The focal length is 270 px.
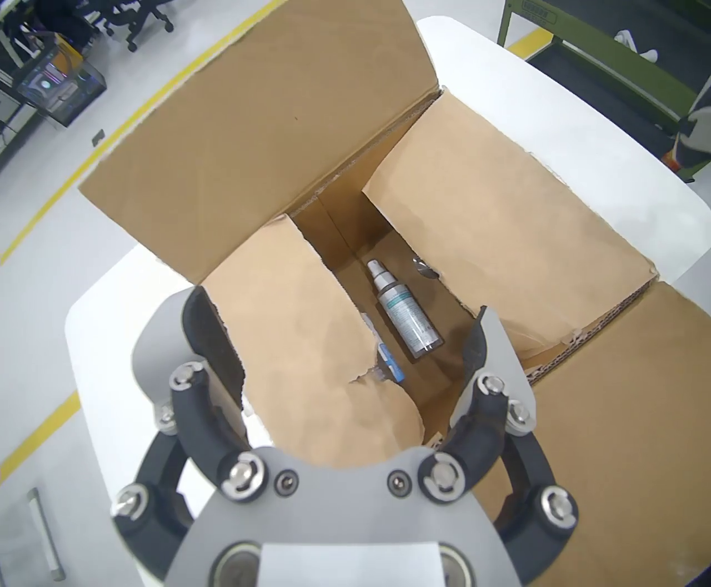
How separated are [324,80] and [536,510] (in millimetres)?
295

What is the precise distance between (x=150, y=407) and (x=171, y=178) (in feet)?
1.317

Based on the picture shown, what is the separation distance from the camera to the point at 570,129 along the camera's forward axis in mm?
362

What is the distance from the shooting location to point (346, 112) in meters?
0.236

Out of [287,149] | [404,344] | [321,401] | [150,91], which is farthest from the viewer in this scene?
[150,91]

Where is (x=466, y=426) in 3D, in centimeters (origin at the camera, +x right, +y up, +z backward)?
(3.5, -3.8, -7.5)

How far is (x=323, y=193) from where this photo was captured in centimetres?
27.0

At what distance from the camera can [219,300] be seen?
24.7 cm

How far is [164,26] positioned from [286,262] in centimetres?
292.2

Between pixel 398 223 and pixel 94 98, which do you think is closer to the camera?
pixel 398 223

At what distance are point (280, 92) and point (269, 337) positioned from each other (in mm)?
207

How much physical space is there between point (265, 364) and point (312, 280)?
0.080m

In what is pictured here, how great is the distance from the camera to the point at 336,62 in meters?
0.216

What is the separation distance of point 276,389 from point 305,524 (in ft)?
0.556

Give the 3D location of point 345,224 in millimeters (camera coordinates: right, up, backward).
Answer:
(-1, 88, -327)

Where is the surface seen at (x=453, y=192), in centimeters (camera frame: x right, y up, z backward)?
(9.8, 9.4, -23.8)

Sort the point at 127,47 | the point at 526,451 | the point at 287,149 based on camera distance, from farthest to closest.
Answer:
the point at 127,47 → the point at 287,149 → the point at 526,451

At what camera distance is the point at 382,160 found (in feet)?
0.899

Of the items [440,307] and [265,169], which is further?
[440,307]

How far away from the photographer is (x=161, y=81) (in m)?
1.649

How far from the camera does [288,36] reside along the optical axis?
7.86 inches

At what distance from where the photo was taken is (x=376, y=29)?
21.0 cm

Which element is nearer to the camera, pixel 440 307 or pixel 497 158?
pixel 497 158
